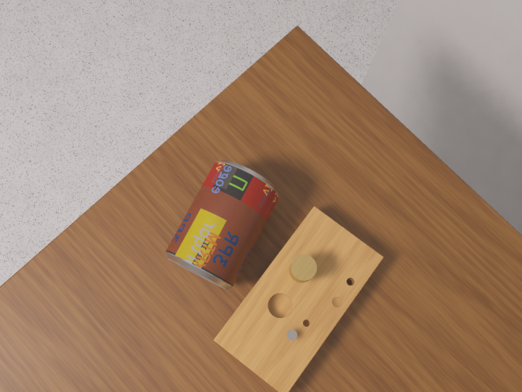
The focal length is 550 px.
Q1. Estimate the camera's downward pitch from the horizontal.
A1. 77 deg

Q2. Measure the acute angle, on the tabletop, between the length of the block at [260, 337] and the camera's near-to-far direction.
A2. 34 deg

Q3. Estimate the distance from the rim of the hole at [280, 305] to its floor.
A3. 1 cm

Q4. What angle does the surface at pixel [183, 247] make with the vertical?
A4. 59 deg

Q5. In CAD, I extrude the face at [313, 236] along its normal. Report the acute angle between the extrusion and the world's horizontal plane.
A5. 90 deg

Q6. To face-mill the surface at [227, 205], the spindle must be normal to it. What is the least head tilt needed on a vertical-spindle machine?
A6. 1 deg

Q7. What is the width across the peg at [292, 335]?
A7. 1 cm

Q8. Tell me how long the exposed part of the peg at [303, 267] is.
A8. 3 cm

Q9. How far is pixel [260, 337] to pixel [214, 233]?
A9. 11 cm

